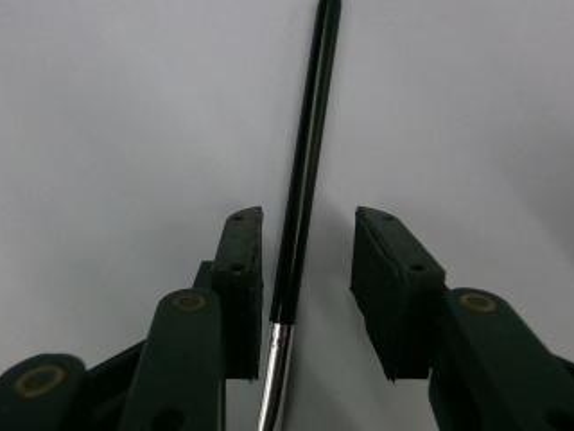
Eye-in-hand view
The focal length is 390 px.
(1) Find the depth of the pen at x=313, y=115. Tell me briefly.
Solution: Roughly 11.8 centimeters from the viewpoint.
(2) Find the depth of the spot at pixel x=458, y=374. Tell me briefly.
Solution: Roughly 6.5 centimeters from the viewpoint.
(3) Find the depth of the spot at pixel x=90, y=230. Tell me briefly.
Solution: Roughly 11.3 centimeters from the viewpoint.
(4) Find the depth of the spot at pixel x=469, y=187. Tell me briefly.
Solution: Roughly 12.2 centimeters from the viewpoint.
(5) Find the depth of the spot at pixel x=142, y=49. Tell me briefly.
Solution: Roughly 11.7 centimeters from the viewpoint.
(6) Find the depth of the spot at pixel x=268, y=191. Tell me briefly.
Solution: Roughly 11.8 centimeters from the viewpoint.
